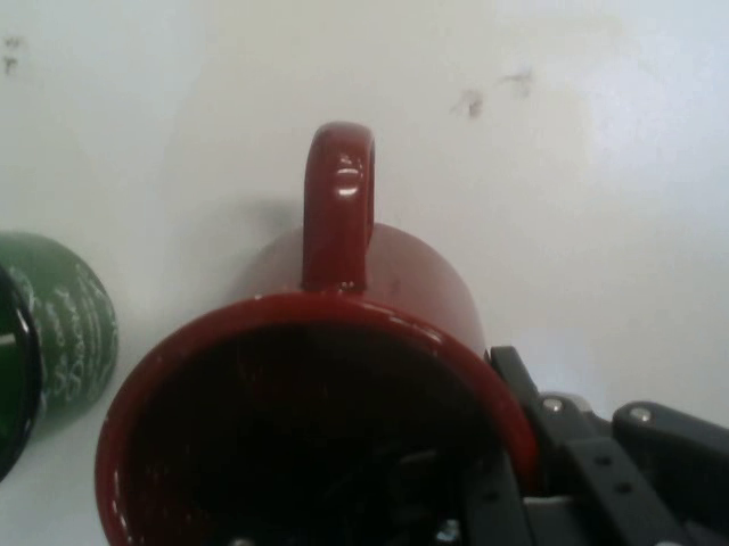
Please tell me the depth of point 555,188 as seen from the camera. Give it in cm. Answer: 26.6 cm.
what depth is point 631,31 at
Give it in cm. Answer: 26.2 cm.
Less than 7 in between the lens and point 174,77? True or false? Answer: False.
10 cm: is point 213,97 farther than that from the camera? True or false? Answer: True.
